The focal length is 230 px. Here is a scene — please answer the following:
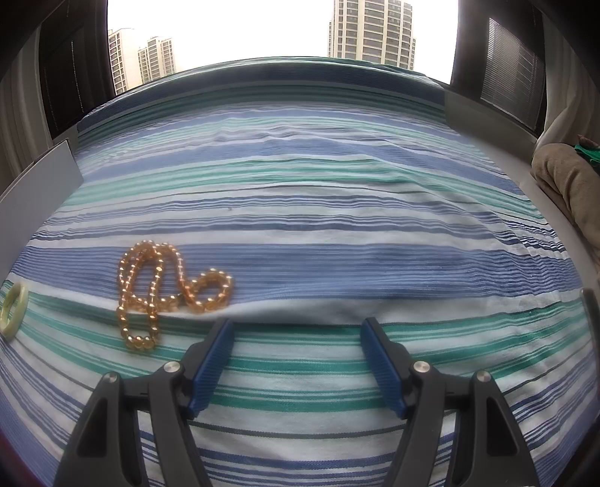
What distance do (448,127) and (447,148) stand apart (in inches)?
9.10

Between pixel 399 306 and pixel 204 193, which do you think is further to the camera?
pixel 204 193

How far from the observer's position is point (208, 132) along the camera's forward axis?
1.115 feet

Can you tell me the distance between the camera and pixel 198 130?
14.17 inches

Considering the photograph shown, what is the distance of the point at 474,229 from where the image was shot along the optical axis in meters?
0.177

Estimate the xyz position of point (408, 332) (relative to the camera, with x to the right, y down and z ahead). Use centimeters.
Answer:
(6.3, 4.3, 11.7)

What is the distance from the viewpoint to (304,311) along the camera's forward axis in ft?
0.414

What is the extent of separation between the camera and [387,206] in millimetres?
192

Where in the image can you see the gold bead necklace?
(164, 288)

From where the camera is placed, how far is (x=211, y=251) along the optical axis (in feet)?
0.515

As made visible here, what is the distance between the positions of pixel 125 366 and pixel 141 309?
0.129 feet

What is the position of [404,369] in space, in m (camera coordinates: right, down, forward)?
(0.039, 0.042, 0.073)

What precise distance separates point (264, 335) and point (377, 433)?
79 millimetres

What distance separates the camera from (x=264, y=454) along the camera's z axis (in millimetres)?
78

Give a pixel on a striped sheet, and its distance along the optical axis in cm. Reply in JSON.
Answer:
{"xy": [300, 209], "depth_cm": 18.7}

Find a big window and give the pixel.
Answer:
[262, 33]

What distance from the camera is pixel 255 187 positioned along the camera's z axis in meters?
0.210

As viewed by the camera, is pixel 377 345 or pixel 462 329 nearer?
pixel 377 345

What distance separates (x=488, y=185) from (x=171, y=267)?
399 millimetres

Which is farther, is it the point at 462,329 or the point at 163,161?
the point at 163,161
